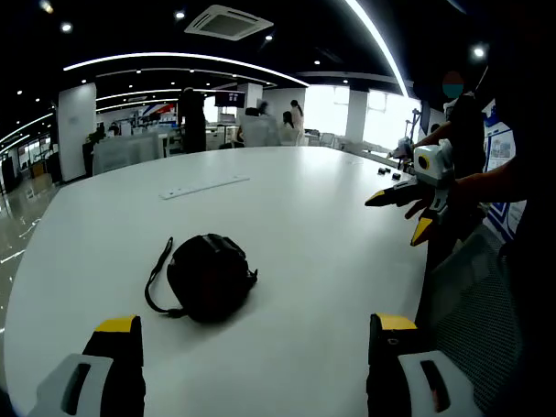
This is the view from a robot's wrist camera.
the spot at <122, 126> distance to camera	3892 millimetres.
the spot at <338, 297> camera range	232 millimetres.
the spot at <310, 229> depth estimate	385 millimetres.
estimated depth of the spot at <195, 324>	171 millimetres.
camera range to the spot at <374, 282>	260 millimetres.
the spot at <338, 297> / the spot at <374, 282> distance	75 millimetres.
